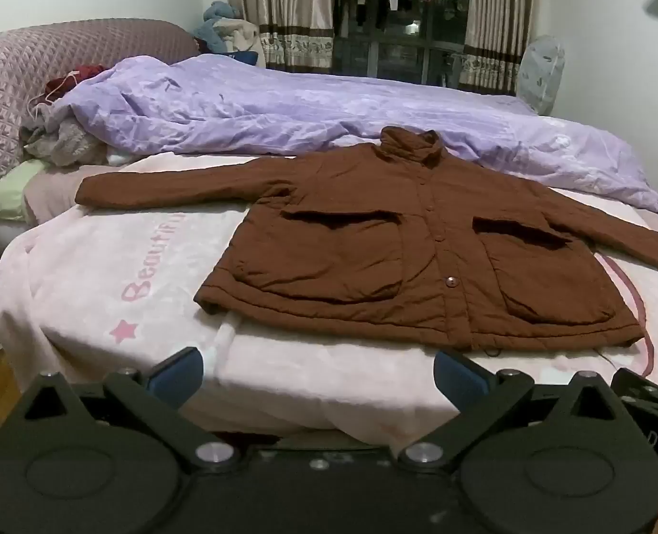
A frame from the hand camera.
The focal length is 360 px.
**How far does pixel (x=400, y=161) lie from the point of view of this shot? (Unit: millimetres) Answer in a sentence.**
Pixel (x=400, y=161) has a depth from the camera of 734 mm.

**Give the depth of pixel (x=188, y=297) relative to the camera. (Unit: millimetres) Answer in a sentence.**
The distance from the camera to pixel (x=188, y=297) comes out to 405 mm.

**Relative to the camera, is pixel (x=503, y=15) nearer than pixel (x=46, y=384)?**
no

**Say which is more distant from the camera: pixel (x=521, y=5) or pixel (x=297, y=375). Answer in a sentence.**
Checking pixel (x=521, y=5) against pixel (x=297, y=375), the farther from the camera turns out to be pixel (x=521, y=5).

